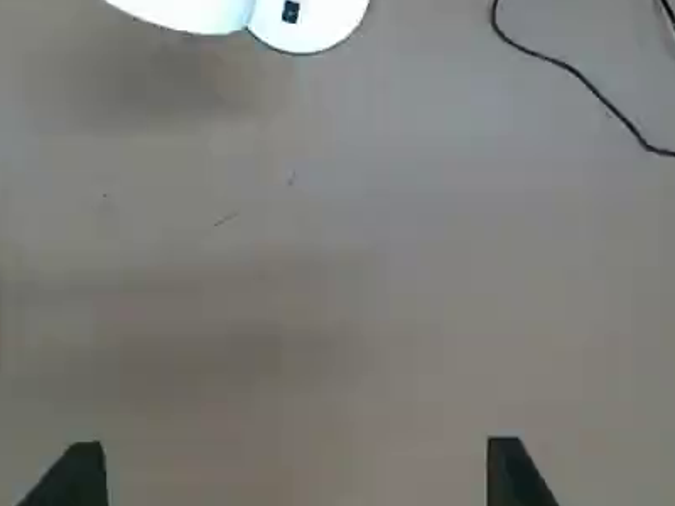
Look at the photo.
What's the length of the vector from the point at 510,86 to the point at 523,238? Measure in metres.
0.155 metres
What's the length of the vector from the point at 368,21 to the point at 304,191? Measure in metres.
0.183 metres
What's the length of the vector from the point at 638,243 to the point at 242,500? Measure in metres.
0.493 metres
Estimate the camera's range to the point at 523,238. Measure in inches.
26.3 inches
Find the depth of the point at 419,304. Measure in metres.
0.679 metres
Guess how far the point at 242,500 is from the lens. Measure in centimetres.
70.5 centimetres
